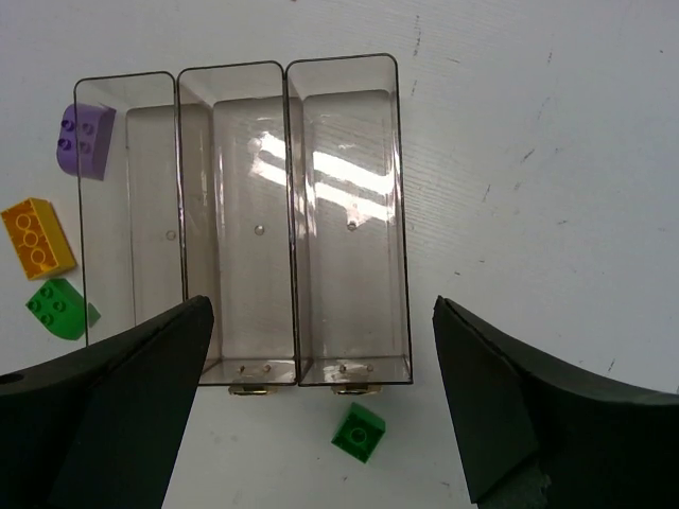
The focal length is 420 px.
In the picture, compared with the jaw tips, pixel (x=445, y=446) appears lower.
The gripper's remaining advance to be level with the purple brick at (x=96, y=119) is 22.8 centimetres.
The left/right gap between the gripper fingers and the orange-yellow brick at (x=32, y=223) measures 25.6 centimetres to the left.
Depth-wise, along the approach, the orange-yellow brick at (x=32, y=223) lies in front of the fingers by 16.2 centimetres.
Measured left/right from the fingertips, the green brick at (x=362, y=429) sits 2.4 centimetres to the right.
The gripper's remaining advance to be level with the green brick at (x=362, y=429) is 2.1 centimetres.
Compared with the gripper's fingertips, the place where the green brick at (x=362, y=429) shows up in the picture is lower.
